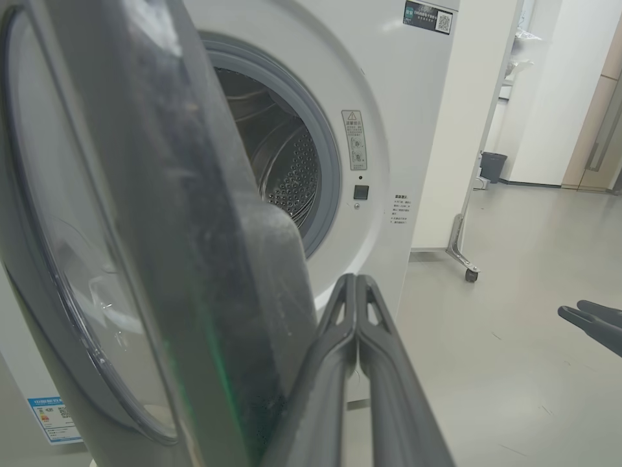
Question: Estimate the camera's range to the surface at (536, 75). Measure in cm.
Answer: About 283 centimeters.

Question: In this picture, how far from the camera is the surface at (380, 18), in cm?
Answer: About 37 centimeters.

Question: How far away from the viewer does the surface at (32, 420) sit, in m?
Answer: About 0.60 meters.

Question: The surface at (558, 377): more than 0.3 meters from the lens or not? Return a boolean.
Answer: True

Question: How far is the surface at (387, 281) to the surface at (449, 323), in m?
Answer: About 0.56 meters.

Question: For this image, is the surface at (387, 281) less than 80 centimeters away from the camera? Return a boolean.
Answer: True

